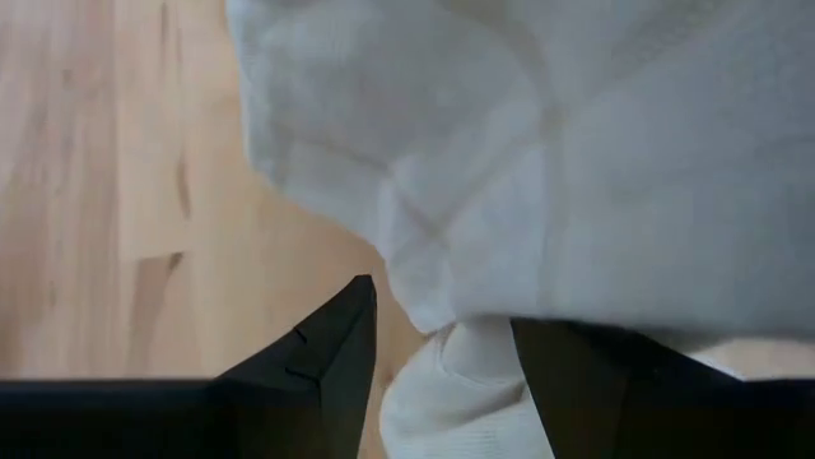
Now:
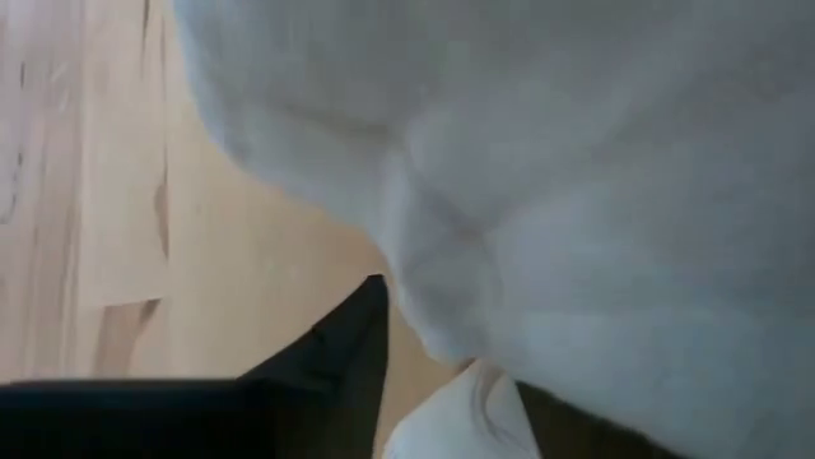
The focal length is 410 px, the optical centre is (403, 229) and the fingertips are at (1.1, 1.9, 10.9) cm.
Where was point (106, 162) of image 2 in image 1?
[136, 145]
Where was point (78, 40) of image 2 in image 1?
[109, 48]
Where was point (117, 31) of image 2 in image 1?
[141, 39]
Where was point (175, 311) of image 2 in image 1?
[197, 266]
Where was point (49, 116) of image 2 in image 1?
[89, 110]
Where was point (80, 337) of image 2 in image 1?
[122, 290]
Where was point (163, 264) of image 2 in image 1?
[184, 222]
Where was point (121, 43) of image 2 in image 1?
[145, 50]
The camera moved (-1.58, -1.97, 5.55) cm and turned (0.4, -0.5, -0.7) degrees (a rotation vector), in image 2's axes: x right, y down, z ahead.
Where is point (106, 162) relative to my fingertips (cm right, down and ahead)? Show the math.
Match in image 1: (136, 145)
Lens distortion: small
Corrected for the turn = (136, 145) rotated by (-0.4, 0.5, 0.7) degrees = (142, 145)
Disparity in x = 142 - 106 = 36 px
Pixels from centre = 142 - 403 = -261 px
Depth = (focal length * move right - pixels from centre * move ahead) / disparity = (410 * (-1.58) - (-261) * 5.55) / 36 = (-647.8 - (-1448.55)) / 36 = 800.75 / 36 = 22.2 cm
Right of the camera: about -16.3 cm
Down from the camera: about -3.7 cm
Offset = (right, down, depth) - fingertips = (-16.3, -3.7, 22.2) - (1.1, 1.9, 10.9) = (-17.4, -5.6, 11.3) cm
Between the fingers? no
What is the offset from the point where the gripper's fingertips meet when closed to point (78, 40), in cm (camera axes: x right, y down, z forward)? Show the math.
Match in image 1: (109, 48)
Lens distortion: small
Corrected for the turn = (109, 48) rotated by (-0.4, 0.5, 0.7) degrees = (117, 49)
Disparity in x = 117 - 78 = 39 px
Pixels from centre = 117 - 403 = -286 px
Depth = (focal length * move right - pixels from centre * move ahead) / disparity = (410 * (-1.58) - (-286) * 5.55) / 39 = (-647.8 - (-1587.3)) / 39 = 939.5 / 39 = 24.1 cm
Right of the camera: about -19.3 cm
Down from the camera: about -11.3 cm
Offset = (right, down, depth) - fingertips = (-19.3, -11.3, 24.1) - (1.1, 1.9, 10.9) = (-20.4, -13.2, 13.2) cm
Between the fingers? no
